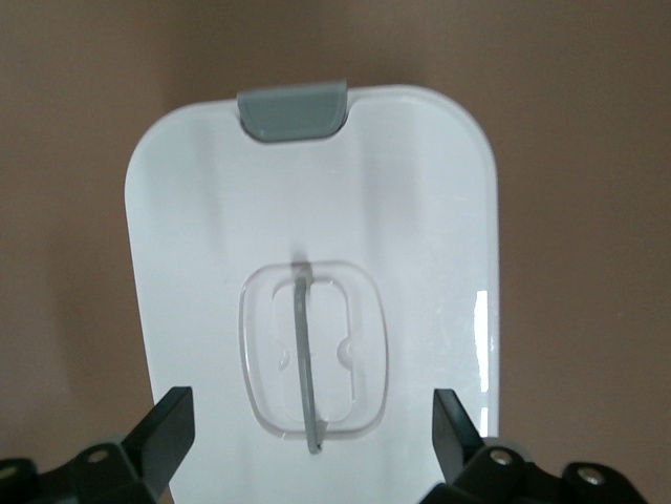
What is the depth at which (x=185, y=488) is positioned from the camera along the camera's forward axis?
30.0cm

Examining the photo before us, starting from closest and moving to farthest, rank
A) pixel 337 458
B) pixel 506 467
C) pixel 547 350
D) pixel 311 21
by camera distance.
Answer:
pixel 506 467
pixel 337 458
pixel 311 21
pixel 547 350

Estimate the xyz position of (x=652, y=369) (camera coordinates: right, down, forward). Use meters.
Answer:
(0.314, 0.112, 0.402)

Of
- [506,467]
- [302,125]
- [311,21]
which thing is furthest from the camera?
[311,21]

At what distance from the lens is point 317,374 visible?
0.876 feet

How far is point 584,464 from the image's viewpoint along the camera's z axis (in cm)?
10.0

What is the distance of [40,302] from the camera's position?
1.451ft

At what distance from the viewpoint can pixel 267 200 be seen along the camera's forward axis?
24.6 centimetres

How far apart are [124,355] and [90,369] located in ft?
0.148

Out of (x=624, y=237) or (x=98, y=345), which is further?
(x=98, y=345)

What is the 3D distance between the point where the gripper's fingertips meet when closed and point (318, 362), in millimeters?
101

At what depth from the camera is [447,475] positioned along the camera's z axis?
0.422ft

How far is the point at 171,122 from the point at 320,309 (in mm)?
145

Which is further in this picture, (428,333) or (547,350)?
(547,350)

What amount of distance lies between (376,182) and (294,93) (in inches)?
2.67

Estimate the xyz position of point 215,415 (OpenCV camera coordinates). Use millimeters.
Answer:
(-86, 111, 282)

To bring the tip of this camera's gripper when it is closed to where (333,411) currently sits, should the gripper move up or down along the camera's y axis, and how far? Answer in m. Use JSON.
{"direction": "down", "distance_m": 0.042}

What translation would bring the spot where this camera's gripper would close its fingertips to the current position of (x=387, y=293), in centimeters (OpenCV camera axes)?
(4.0, -4.0, 8.6)

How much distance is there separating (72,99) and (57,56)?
4.1 centimetres

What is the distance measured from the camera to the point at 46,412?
46.4 cm

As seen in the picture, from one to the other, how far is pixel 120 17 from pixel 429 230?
0.365 meters

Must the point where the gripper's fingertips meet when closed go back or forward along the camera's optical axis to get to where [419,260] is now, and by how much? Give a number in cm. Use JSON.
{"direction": "forward", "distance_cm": 8.1}

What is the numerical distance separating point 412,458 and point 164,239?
8.63 inches

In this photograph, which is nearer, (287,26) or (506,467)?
(506,467)

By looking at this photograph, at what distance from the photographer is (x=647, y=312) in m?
0.393

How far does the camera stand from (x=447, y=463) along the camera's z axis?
130 millimetres

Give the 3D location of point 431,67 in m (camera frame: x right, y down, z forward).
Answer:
(0.085, -0.172, 0.369)
